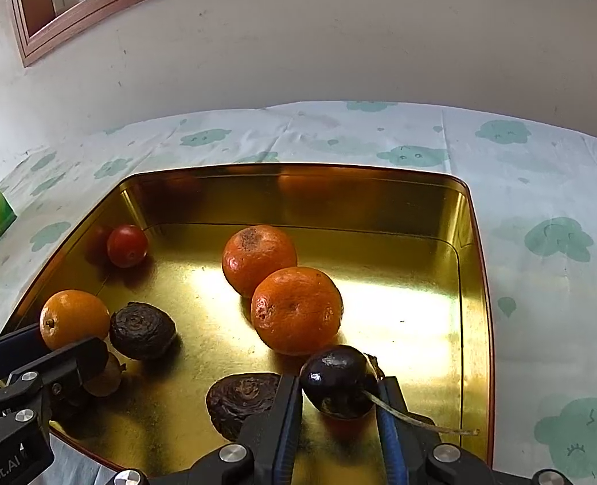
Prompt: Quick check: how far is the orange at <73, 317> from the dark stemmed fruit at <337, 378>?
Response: Close to 13.1 centimetres.

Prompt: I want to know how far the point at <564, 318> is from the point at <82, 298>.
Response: That's roughly 26.2 centimetres.

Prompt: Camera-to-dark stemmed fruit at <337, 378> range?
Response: Its depth is about 10.5 centimetres.

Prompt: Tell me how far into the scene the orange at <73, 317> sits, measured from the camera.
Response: It's about 14.6 centimetres away.

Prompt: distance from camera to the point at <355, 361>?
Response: Maybe 10.7 centimetres.

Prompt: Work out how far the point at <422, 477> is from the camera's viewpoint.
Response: The point at <422, 477> sits about 6.0 centimetres away.

